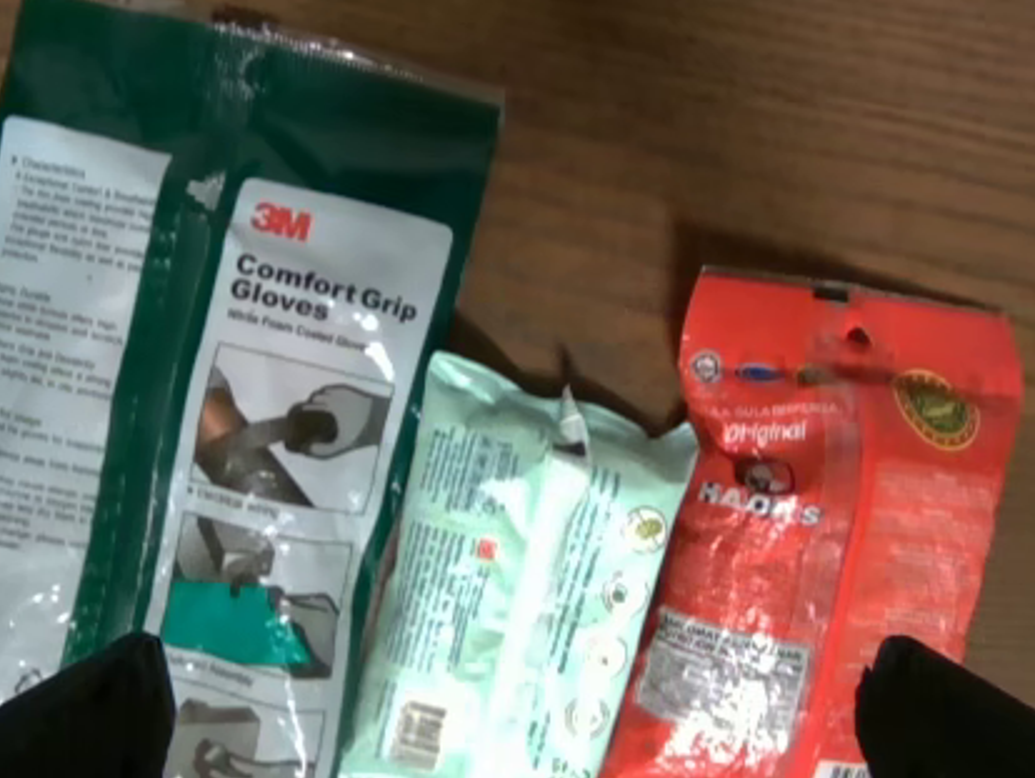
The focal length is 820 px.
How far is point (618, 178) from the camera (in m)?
0.248
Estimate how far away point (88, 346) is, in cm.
22.1
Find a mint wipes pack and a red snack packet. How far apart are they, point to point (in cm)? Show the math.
Mint wipes pack: pixel (546, 489), depth ≈ 22.3 cm
Red snack packet: pixel (851, 383), depth ≈ 23.3 cm
Gap in the image plane ≈ 9.3 cm
Depth gap = 23.3 − 22.3 = 1.0 cm
Distance = √(gap in the image plane² + depth gap²) = √(9.3² + 1.0²) = 9.4 cm
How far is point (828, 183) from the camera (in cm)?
25.4
